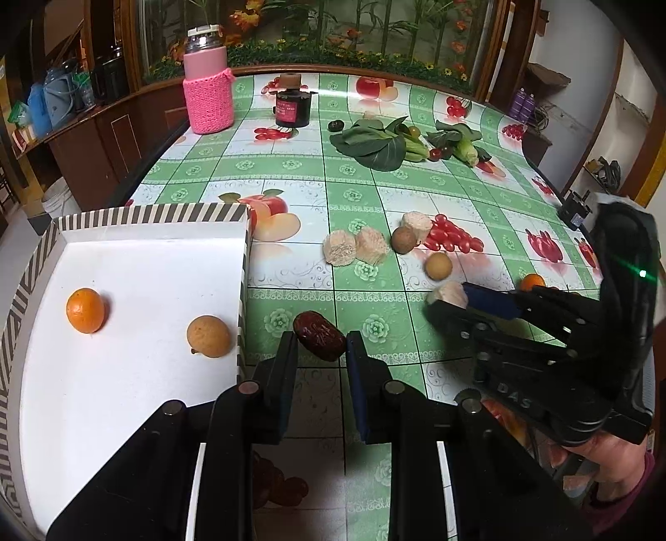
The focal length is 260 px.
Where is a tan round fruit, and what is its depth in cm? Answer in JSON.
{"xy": [209, 336], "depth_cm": 13.8}
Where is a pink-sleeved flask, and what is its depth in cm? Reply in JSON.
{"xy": [207, 81], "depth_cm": 27.1}
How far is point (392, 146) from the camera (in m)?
0.302
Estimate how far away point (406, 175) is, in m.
0.304
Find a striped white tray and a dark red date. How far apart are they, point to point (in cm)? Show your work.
Striped white tray: pixel (141, 217), depth ≈ 18.0 cm
Dark red date: pixel (319, 335), depth ≈ 11.5 cm
Difference across the image ≈ 17.3 cm
Depth difference = 18.0 − 11.5 = 6.5 cm
Straight-line distance = √(difference across the image² + depth difference²) = √(17.3² + 6.5²) = 18.5 cm
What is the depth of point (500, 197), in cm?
31.6
